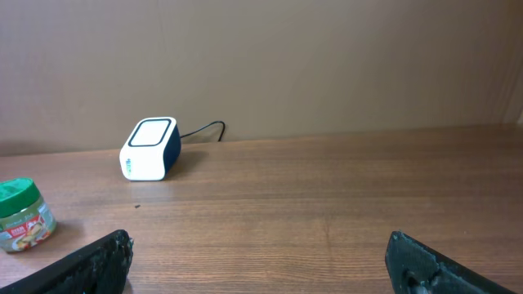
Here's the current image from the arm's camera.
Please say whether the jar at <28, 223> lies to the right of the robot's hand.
no
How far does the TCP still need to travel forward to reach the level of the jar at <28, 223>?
21 cm
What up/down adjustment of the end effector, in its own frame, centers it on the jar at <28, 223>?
17 cm down
